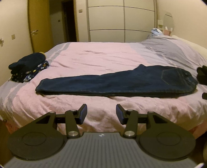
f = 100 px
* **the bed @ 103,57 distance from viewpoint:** 0.83m
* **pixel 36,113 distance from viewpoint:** 0.30m
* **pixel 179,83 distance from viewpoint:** 0.41m
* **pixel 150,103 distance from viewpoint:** 0.33m
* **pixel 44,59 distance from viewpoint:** 0.69m
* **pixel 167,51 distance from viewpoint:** 0.86m
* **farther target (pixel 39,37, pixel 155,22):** Pixel 155,22
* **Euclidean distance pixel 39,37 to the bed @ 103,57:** 1.57m
